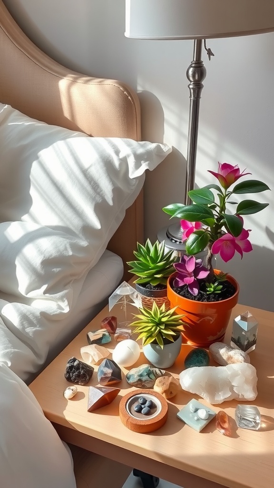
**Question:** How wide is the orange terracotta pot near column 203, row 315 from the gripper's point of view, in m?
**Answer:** 0.14

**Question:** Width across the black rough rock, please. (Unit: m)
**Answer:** 0.05

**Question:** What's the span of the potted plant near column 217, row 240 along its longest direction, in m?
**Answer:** 0.33

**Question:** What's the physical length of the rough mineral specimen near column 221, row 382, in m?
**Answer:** 0.13

